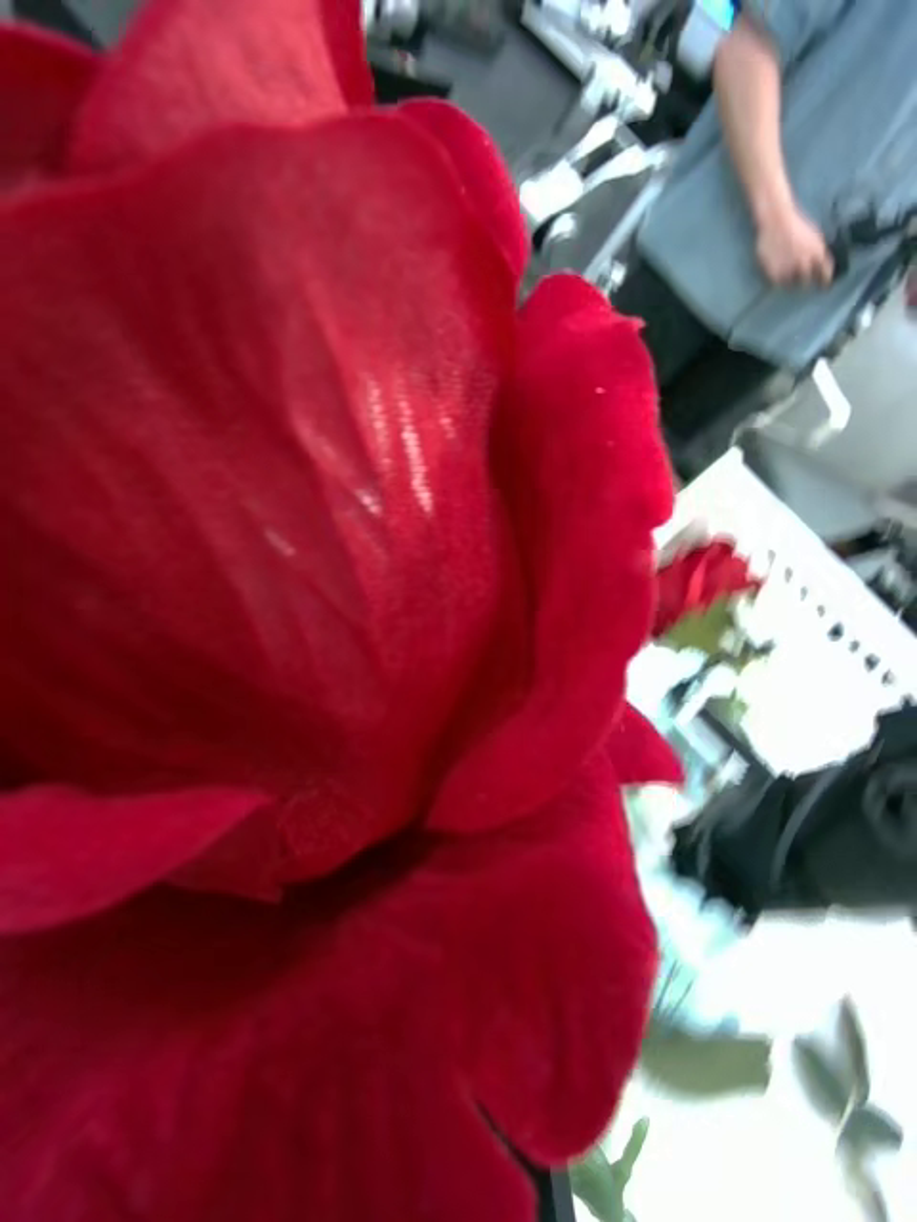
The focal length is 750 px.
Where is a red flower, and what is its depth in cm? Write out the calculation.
Location: (698, 579)
Edges: (681, 555), (707, 608)
Span in pixels = sqrt((707 - 681)^2 + (608 - 555)^2) = 59 px
Actual span ≈ 5.3 cm
Distance from the camera = focal length * actual span / span in pixels = 750 * 5.3 / 59 = 67.4 cm
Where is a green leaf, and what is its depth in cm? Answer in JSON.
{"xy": [830, 1093], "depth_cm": 51.3}
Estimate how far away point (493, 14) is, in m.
4.37
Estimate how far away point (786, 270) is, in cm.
102.5
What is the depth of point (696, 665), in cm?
67.7
